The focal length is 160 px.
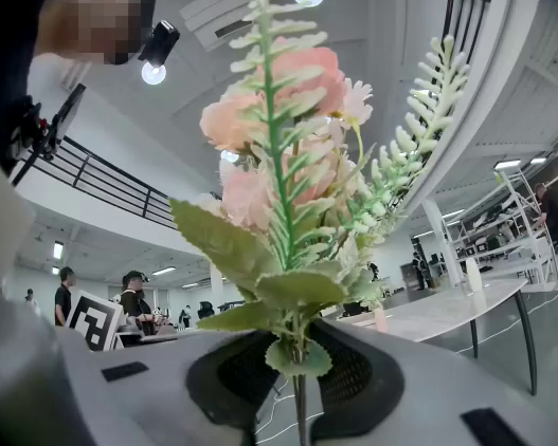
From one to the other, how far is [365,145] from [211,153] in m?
4.91

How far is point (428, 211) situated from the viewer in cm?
270.1

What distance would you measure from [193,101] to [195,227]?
4.86 m

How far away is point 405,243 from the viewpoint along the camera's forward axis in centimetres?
475.2

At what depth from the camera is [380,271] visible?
469.6 centimetres

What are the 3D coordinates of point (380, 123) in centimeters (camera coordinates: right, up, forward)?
(282.6, 298.5, 371.2)

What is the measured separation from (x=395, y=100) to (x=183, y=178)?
5.98 metres

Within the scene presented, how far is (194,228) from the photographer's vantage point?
0.08m

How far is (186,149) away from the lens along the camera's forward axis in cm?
407.8

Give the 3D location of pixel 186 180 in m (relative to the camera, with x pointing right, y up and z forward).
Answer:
(-2.554, 1.201, 4.180)

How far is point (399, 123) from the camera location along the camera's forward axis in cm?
349.6

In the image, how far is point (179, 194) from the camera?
3885mm

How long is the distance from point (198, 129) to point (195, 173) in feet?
4.07

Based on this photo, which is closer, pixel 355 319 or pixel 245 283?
pixel 245 283

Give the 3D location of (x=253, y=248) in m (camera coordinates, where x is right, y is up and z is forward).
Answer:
(-0.014, -0.014, 0.085)

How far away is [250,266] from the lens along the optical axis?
0.286ft

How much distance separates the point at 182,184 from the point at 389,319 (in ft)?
16.15

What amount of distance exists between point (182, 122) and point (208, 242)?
5139mm

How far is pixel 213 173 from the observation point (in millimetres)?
4893
